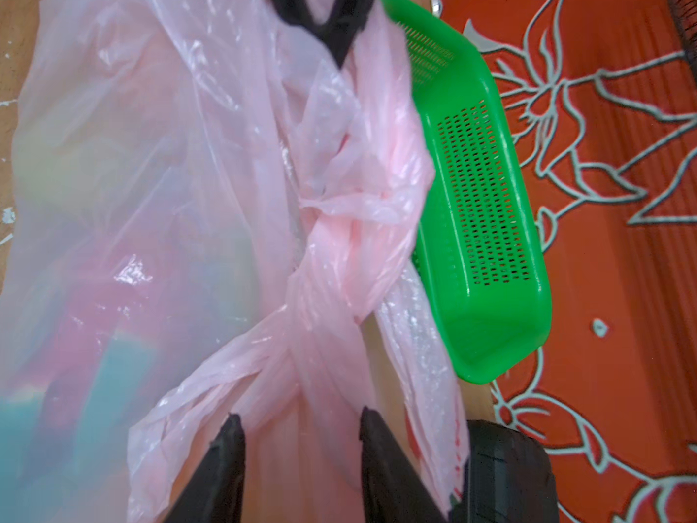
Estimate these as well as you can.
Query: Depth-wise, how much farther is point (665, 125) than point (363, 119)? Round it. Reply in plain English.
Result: by 13 inches
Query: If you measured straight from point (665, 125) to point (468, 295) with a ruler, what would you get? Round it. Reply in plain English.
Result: Looks like 11 inches.
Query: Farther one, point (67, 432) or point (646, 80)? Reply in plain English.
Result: Point (646, 80) lies farther out.
